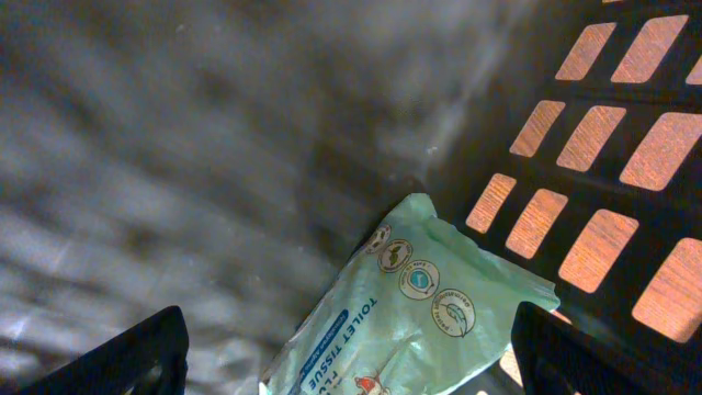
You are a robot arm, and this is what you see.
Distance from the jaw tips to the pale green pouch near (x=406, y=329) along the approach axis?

Approximately 1.6 centimeters.

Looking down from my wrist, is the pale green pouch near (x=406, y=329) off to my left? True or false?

False.

